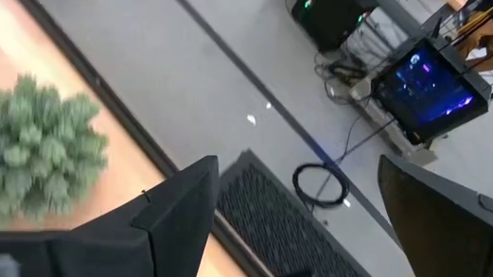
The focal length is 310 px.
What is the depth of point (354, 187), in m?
1.842
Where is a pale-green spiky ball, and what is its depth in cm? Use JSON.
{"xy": [34, 146], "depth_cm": 28.8}
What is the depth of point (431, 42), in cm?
185.2
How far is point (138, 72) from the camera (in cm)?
152.1
